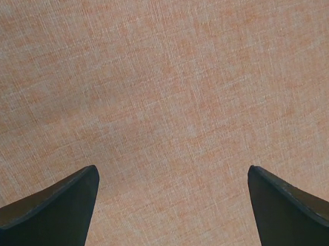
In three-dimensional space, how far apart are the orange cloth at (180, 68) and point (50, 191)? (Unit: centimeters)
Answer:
18.7 centimeters.
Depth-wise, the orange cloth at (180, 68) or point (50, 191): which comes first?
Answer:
Point (50, 191).
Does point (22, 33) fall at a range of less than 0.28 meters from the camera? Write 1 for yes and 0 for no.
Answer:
1
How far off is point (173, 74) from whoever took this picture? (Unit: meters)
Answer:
0.267 meters.
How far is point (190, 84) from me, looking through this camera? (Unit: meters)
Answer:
0.273 meters.
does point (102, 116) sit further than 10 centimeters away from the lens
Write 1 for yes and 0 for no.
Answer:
1
